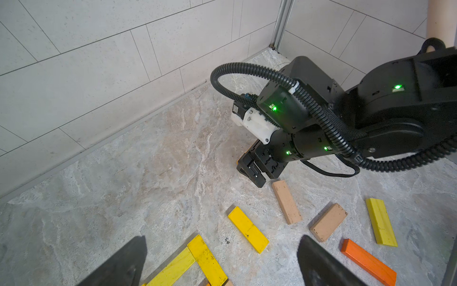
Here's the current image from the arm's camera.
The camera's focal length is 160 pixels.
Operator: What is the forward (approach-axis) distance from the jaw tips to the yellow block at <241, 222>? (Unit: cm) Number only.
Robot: 16.8
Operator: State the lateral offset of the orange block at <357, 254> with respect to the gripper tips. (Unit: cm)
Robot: 27.2 to the right
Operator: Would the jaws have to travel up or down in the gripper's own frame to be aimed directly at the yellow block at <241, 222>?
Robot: down
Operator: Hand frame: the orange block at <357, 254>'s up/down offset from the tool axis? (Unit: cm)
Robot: 22.9 down
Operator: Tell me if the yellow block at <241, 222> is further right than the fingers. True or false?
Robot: true
